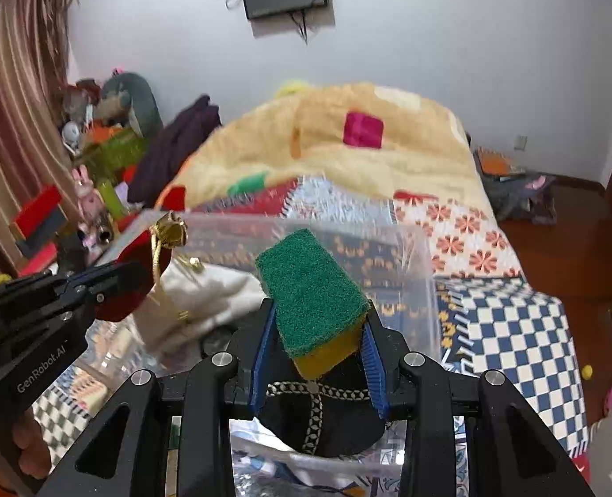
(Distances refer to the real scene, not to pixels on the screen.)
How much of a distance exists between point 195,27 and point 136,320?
1576 mm

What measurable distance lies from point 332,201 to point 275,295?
0.909 ft

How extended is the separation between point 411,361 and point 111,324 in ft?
0.96

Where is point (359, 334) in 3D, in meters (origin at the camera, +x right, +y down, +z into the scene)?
(0.021, 0.034, 0.104)

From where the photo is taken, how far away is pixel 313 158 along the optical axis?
524mm

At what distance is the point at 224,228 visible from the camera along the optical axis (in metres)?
0.29

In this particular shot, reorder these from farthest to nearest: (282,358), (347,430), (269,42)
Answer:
(269,42) → (282,358) → (347,430)

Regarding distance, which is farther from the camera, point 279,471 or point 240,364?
point 279,471

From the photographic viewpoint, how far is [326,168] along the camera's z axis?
47.3 cm

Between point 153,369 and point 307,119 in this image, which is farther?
point 307,119

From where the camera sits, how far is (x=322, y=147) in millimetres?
544

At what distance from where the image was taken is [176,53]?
3.730 ft

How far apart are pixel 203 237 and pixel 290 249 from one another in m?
0.19

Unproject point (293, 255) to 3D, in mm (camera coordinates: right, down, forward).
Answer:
(-6, 3, 128)

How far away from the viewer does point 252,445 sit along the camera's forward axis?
0.300 feet

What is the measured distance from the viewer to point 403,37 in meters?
0.94

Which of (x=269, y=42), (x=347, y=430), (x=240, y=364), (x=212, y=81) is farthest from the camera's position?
(x=212, y=81)

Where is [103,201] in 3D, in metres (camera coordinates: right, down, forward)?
(-0.810, -0.182, 0.860)

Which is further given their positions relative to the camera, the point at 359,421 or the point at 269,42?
the point at 269,42

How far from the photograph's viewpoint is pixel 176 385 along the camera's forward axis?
2.73 inches

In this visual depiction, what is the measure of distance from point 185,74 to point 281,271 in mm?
1653

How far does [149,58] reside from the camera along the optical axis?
45.39 inches
